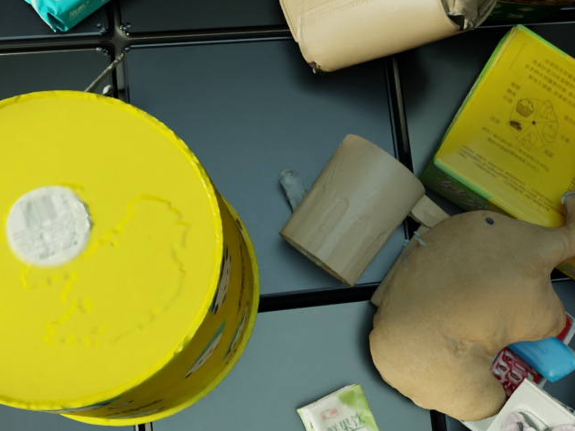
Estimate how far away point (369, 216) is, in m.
0.669
